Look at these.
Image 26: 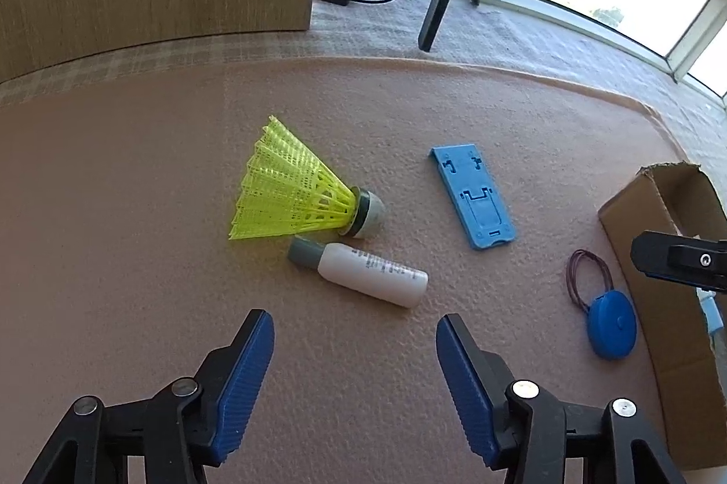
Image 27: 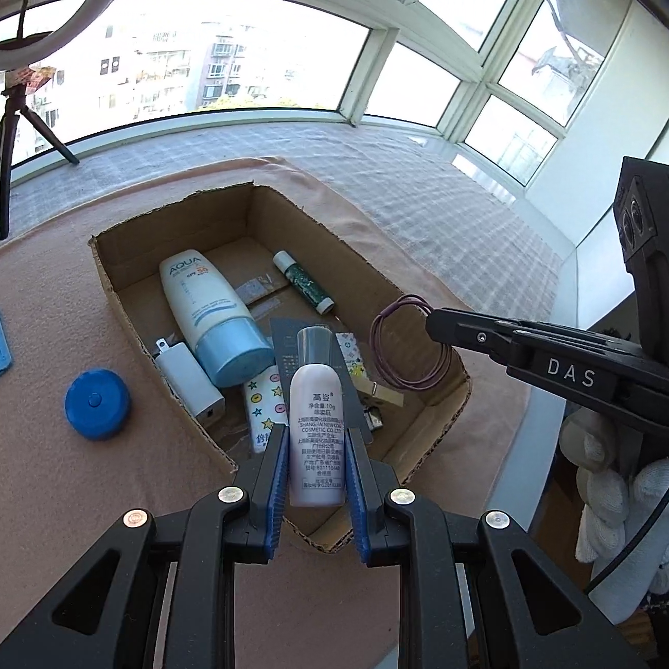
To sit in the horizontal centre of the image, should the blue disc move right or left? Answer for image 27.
right

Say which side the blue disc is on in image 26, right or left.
right

